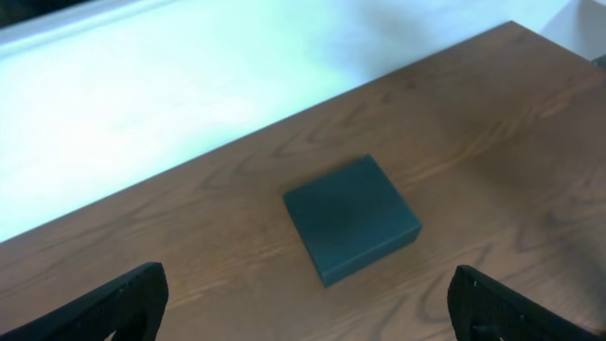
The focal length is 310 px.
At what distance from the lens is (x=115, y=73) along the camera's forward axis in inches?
24.68

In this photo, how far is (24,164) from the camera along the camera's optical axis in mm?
683

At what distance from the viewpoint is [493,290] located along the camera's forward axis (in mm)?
75

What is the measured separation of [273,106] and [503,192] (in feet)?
1.934

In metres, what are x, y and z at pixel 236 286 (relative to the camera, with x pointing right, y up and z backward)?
(-0.137, -0.230, -0.611)

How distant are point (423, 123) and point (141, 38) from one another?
66.9 centimetres

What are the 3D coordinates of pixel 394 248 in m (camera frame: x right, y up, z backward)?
(0.171, -0.148, -0.587)

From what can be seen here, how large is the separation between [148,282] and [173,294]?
61.6 centimetres

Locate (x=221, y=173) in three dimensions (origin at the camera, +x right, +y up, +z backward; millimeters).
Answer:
(-213, -7, -781)

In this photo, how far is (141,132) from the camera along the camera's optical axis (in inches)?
29.23

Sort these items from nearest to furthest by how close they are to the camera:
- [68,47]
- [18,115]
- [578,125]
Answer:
[68,47] < [18,115] < [578,125]

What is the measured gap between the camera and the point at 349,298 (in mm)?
571

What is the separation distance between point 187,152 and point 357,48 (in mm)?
538

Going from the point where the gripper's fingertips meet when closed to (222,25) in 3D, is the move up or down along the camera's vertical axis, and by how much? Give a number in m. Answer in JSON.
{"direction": "up", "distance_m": 0.341}

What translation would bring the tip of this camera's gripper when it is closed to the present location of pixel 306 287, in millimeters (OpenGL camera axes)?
(3, -191, -497)

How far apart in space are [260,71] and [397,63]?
0.420 metres

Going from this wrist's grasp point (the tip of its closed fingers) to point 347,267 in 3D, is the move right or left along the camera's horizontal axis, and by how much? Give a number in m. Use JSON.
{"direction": "right", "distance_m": 0.077}

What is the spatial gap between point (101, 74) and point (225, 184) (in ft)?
1.134

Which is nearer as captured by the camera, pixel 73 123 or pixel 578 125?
pixel 73 123

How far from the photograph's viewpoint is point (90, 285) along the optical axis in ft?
2.141

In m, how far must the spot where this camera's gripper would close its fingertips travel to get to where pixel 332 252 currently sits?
0.461

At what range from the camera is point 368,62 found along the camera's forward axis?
869 mm

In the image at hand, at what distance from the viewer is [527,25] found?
1029 mm

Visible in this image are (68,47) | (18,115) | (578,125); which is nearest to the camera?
(68,47)

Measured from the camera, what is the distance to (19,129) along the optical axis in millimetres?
629

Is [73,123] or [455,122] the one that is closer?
[73,123]

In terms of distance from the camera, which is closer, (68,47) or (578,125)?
(68,47)
